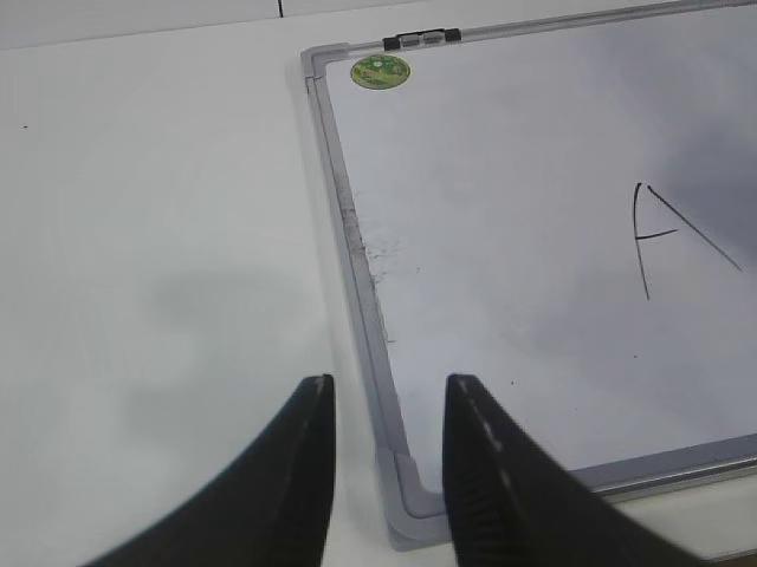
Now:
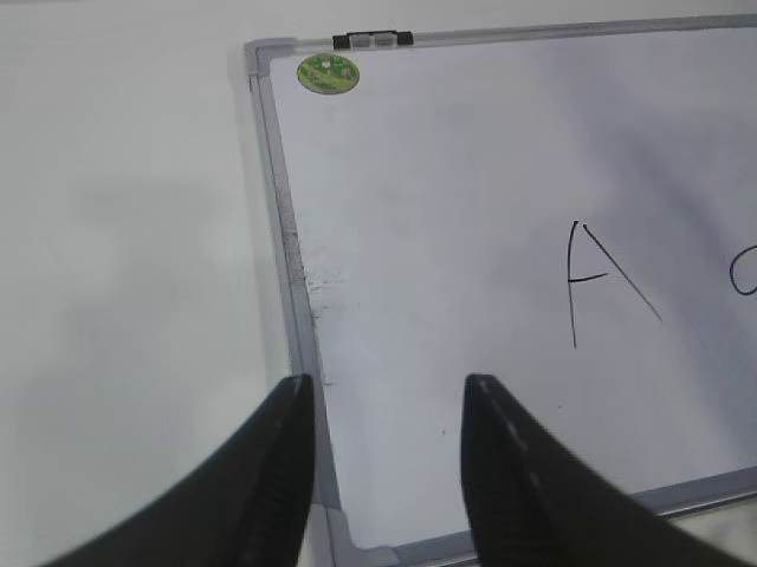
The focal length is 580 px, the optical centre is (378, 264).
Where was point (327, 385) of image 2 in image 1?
[390, 342]
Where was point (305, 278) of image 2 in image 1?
[364, 248]
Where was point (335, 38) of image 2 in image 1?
[385, 40]
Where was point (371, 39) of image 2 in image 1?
[420, 38]
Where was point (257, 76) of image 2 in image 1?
[313, 78]
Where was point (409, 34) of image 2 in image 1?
[457, 31]
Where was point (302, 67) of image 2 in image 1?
[355, 68]
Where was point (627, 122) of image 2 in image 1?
[686, 90]
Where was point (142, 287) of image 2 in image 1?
[212, 263]
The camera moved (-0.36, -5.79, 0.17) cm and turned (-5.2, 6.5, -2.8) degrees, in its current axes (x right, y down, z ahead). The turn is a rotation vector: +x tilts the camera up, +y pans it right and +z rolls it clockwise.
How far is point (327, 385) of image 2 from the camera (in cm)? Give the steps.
Same point in image 1: (390, 342)
Lens distortion: small
Corrected for the turn = (390, 342) rotated by (5.2, -6.5, 2.8) degrees = (322, 288)
Parallax in y = 288 - 385 = -97 px
Pixels from centre = 288 - 264 = 24 px
Depth = (focal length · move down - pixels from centre · move ahead) / parallax = (580 · (-5.79) - 24 · 0.17) / (-97) = (-3358.2 - 4.08) / (-97) = -3362.28 / (-97) = 34.7 cm
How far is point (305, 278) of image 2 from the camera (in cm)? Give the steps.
Same point in image 1: (364, 248)
Lens distortion: small
Corrected for the turn = (364, 248) rotated by (5.2, -6.5, 2.8) degrees = (299, 192)
Parallax in y = 192 - 278 = -86 px
Pixels from centre = 192 - 264 = -72 px
Depth = (focal length · move down - pixels from centre · move ahead) / parallax = (580 · (-5.79) - (-72) · 0.17) / (-86) = (-3358.2 - (-12.24)) / (-86) = -3345.96 / (-86) = 38.9 cm
